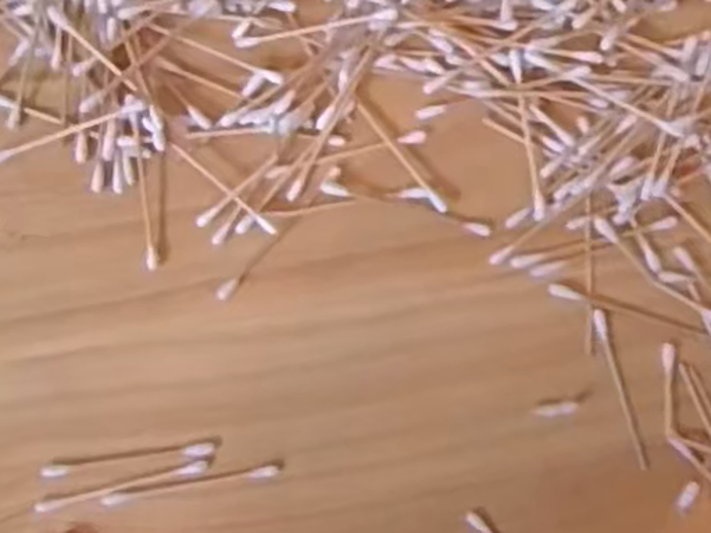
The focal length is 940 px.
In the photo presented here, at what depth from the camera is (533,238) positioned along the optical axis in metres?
0.389

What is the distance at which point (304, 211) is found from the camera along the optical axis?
39.3 cm

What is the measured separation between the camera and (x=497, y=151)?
0.397 metres

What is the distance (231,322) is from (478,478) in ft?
0.399

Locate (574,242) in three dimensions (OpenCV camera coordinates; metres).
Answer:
(0.091, -0.010, 0.392)

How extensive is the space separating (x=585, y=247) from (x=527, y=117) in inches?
2.35

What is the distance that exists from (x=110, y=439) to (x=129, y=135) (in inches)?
5.00

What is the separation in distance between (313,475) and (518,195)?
0.146m

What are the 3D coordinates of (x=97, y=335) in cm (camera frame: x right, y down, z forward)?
(-10.8, 2.9, 39.2)

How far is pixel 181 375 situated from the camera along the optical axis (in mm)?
388

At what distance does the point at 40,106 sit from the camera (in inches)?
15.69

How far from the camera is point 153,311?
0.388m

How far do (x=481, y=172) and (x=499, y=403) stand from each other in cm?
9.8

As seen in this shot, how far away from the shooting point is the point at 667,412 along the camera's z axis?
39.0 cm

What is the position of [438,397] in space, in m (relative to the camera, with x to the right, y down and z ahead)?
(0.035, 0.055, 0.391)

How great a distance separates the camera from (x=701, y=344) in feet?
1.284

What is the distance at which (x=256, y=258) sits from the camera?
1.282ft

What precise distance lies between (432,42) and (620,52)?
0.079 m
